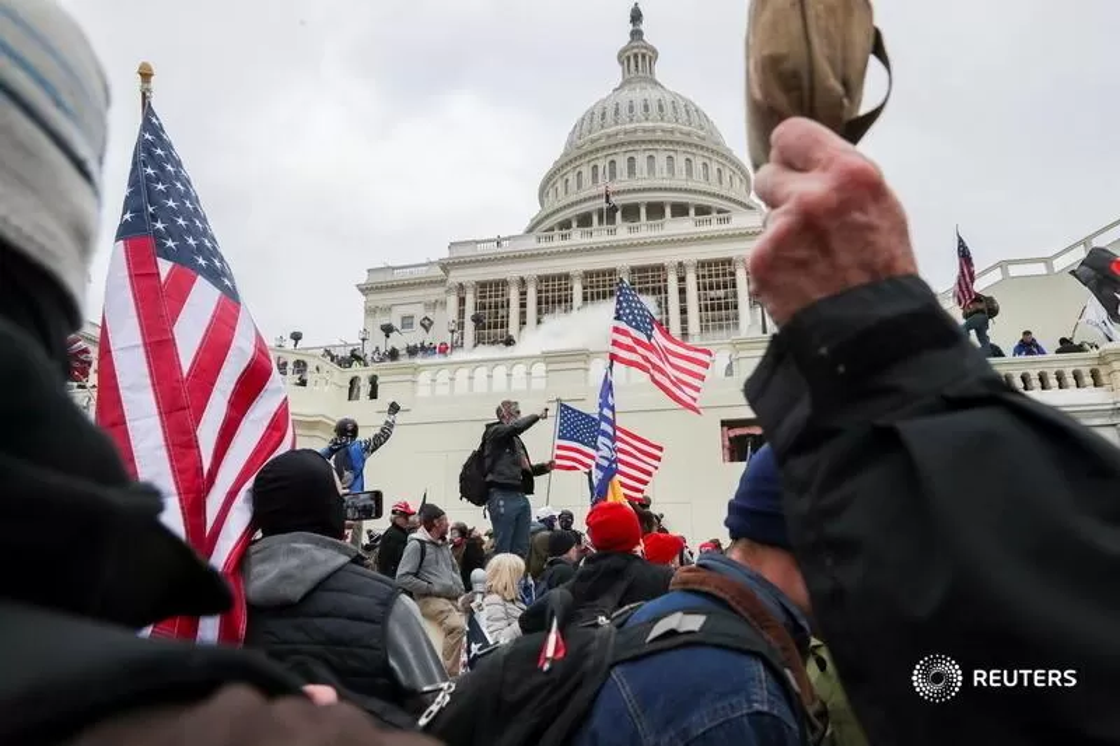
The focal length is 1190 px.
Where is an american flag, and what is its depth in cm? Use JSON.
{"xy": [185, 371], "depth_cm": 287.2}
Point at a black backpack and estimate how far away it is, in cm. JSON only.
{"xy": [581, 675], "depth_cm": 196.4}
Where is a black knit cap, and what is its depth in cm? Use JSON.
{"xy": [298, 496], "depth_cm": 263.0}
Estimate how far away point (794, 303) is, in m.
1.42
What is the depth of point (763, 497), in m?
2.18
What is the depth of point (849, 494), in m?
1.36
